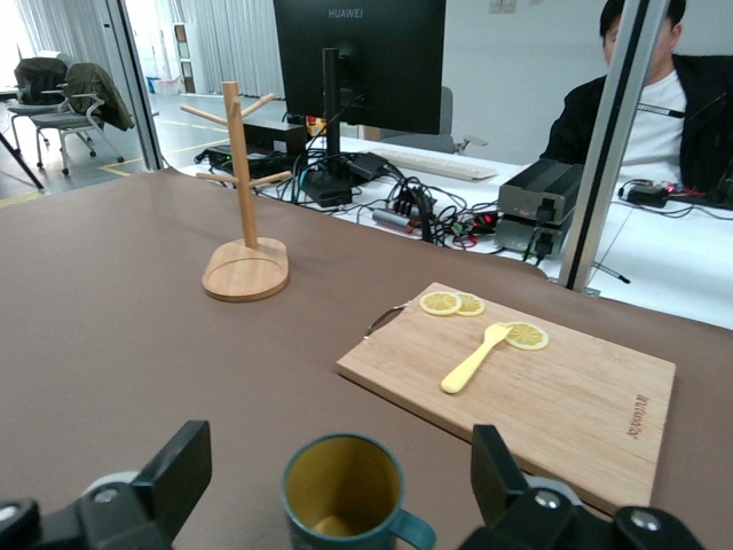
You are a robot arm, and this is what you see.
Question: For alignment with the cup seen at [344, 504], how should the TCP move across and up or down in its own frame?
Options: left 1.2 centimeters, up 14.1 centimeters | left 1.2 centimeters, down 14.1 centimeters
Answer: left 1.2 centimeters, down 14.1 centimeters

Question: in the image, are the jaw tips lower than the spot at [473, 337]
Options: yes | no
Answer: yes

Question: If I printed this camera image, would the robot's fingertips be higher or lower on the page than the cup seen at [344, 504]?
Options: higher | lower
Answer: higher

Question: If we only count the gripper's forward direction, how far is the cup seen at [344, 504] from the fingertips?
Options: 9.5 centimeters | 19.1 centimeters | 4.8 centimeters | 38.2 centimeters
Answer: 19.1 centimeters

